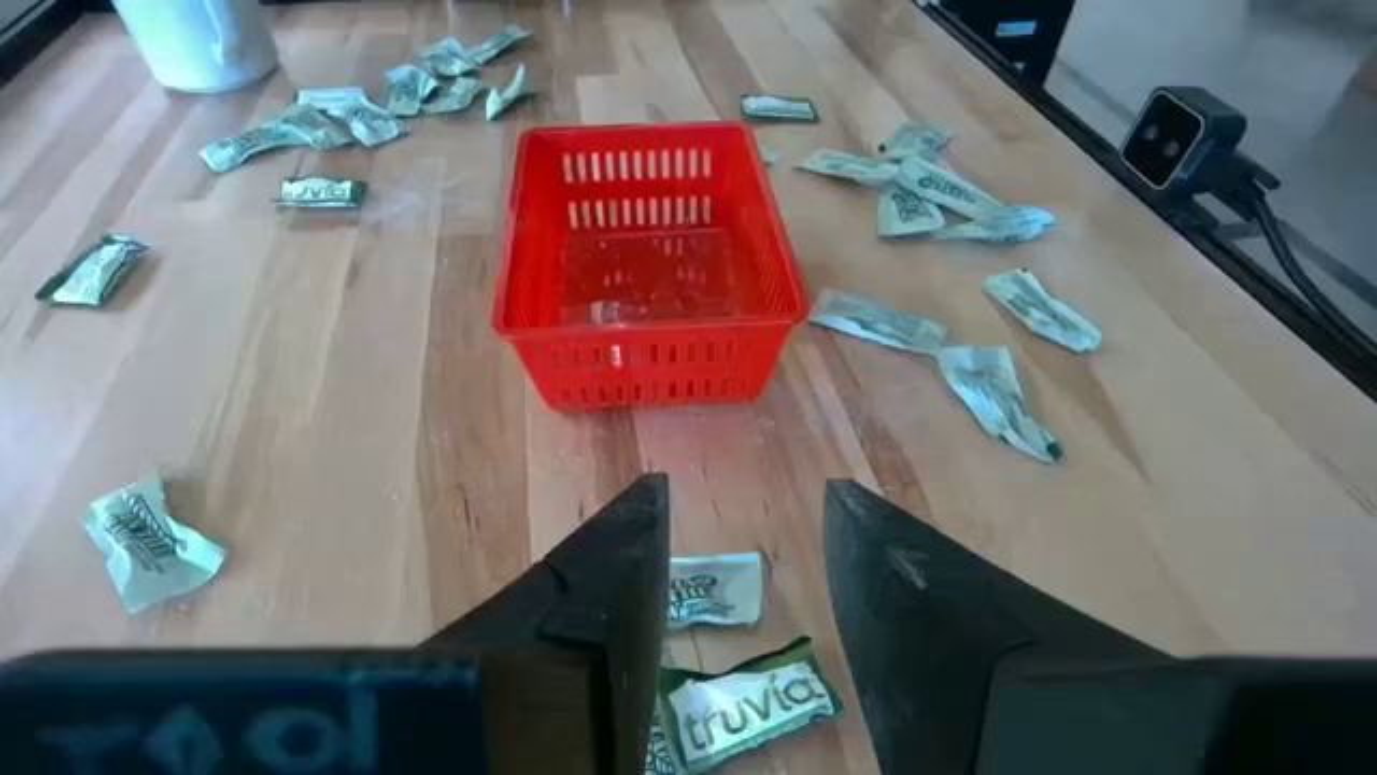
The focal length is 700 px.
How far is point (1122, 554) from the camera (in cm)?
24.8
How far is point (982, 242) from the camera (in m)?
0.377
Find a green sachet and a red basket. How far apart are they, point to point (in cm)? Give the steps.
Green sachet: at (739, 709), depth ≈ 20.3 cm
Red basket: at (594, 293), depth ≈ 34.4 cm
Offset across the image ≈ 15.5 cm
Depth offset = 34.4 - 20.3 = 14.1 cm
Straight-line distance = √(offset across the image² + depth offset²) = √(15.5² + 14.1²) = 21.0 cm
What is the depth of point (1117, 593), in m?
0.237
